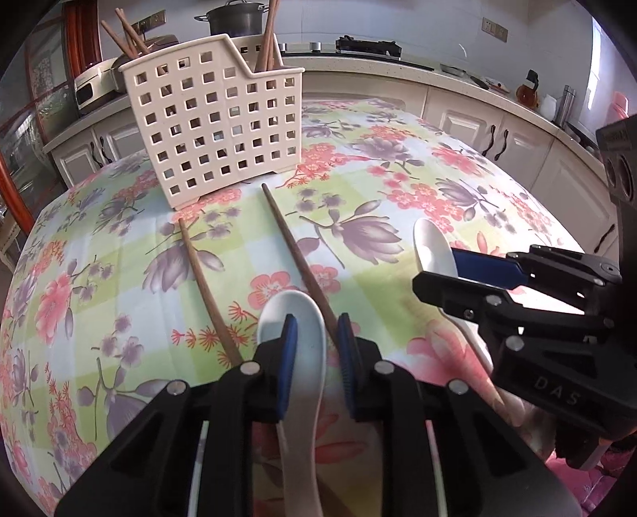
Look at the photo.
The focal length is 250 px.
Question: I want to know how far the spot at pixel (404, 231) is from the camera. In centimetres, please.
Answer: ~19.3 cm

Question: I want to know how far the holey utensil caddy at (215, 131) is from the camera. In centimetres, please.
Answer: ~17.1 cm

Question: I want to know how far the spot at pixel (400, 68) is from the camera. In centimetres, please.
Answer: ~45.4 cm

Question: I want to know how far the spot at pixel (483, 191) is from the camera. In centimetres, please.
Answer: ~24.5 cm

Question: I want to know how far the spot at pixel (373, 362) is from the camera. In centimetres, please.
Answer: ~8.3 cm

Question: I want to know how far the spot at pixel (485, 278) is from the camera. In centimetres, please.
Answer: ~12.5 cm

